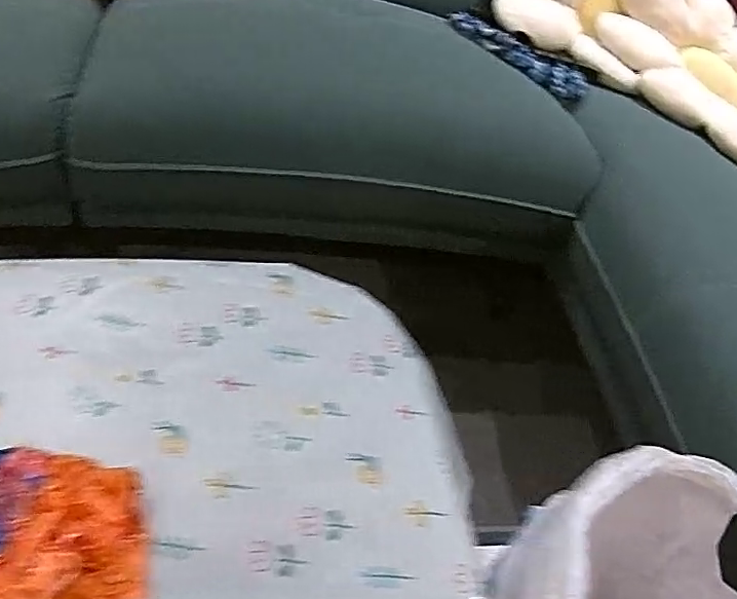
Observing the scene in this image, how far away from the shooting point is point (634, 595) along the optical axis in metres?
0.410

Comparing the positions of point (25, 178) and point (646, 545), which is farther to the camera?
point (25, 178)

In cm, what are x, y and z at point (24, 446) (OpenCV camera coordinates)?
(-16.4, 6.4, 26.4)

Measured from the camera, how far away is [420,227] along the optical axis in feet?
2.813

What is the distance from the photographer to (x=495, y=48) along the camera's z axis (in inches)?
38.17

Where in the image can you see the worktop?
(288, 437)

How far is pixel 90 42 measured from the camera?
2.410ft

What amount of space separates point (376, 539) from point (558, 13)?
117.0 centimetres

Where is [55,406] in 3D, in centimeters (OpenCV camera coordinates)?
(-15.5, 4.8, 28.5)

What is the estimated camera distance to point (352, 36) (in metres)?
0.849

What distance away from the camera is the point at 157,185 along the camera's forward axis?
709 mm

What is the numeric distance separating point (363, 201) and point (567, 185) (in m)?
0.289

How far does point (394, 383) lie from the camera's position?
35.8 cm

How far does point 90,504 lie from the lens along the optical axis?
9.55 inches

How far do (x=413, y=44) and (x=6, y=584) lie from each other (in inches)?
34.36

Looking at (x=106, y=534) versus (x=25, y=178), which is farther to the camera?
(x=25, y=178)

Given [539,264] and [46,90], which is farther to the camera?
[539,264]

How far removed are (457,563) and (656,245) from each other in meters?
0.604
